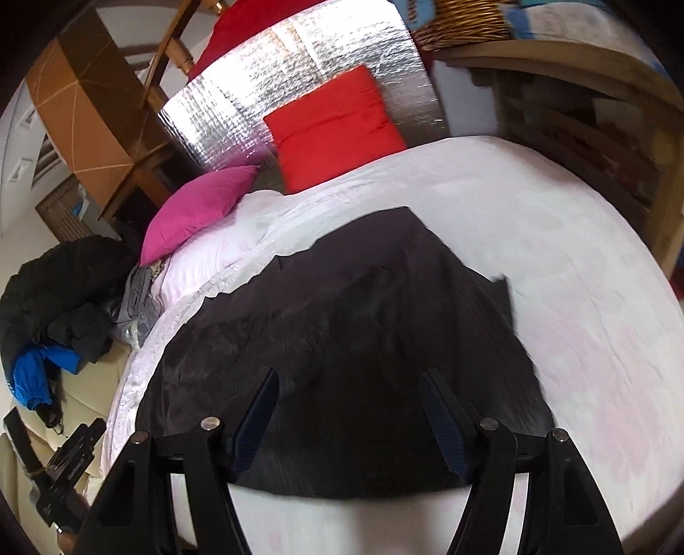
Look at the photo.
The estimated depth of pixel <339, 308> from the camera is 0.28m.
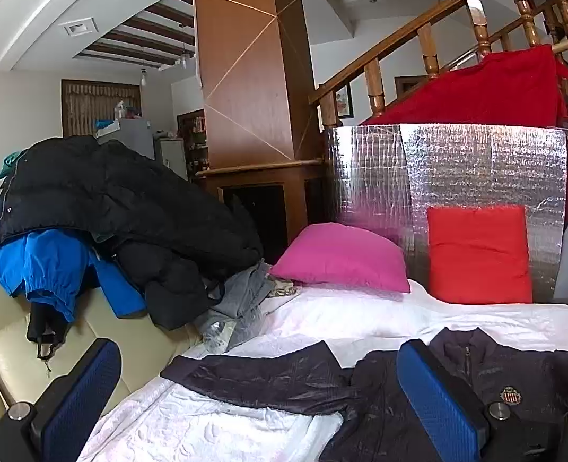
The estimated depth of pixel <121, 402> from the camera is 0.54m.
